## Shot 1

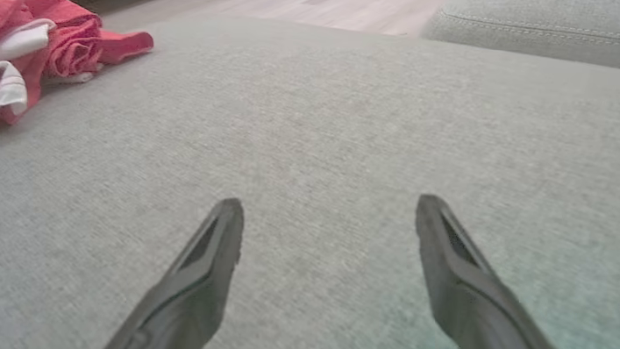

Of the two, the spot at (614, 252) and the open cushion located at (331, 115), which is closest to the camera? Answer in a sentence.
The nearer one is the spot at (614, 252).

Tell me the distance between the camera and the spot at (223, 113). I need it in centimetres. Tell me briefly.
22.3 centimetres or so.

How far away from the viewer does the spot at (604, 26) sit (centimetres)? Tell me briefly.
38.1 centimetres.

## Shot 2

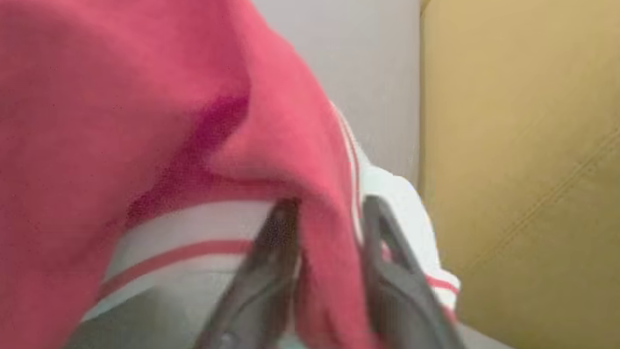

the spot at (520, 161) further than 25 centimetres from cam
yep

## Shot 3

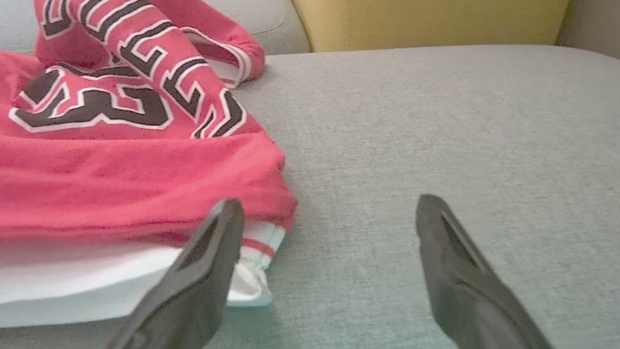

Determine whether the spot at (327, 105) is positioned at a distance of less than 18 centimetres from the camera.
nope

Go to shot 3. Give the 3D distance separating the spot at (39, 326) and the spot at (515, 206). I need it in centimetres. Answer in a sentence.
The distance is about 20.6 centimetres.

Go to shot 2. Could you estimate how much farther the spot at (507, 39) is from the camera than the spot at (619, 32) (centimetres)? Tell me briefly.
Looks like 19.4 centimetres.

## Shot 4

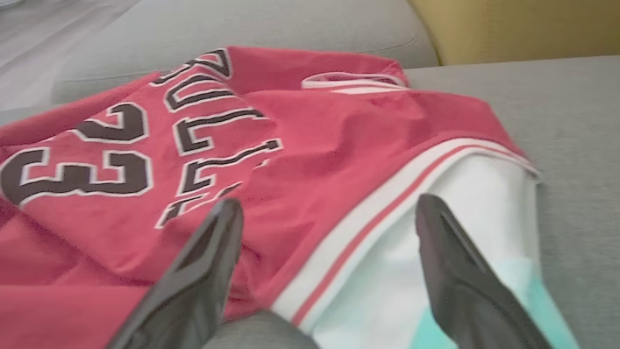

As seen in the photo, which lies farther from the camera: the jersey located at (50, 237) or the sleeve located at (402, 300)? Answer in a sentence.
I'd go with the jersey.

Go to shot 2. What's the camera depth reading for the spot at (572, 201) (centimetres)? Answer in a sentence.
I'd estimate 32.3 centimetres.

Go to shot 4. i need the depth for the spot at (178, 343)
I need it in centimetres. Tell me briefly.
Estimated at 7.3 centimetres.

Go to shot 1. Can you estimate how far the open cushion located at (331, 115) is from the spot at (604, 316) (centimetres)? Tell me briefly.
Around 13.4 centimetres.

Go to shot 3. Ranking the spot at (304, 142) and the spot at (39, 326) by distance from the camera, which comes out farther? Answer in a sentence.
The spot at (304, 142) is further.

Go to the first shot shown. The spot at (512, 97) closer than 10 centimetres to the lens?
nope

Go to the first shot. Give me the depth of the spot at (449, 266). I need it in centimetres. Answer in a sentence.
It's about 8.2 centimetres away.

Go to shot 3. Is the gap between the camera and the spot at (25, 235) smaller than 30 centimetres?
yep

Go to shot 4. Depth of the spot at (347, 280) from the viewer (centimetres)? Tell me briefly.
Depth: 16.1 centimetres.

